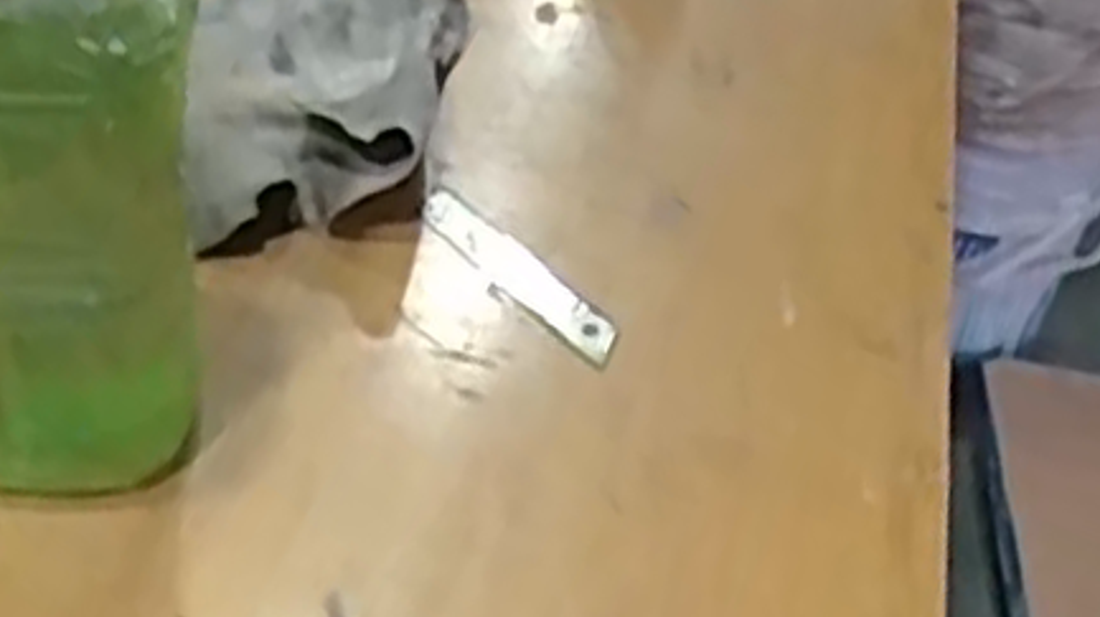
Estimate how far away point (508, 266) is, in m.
0.539
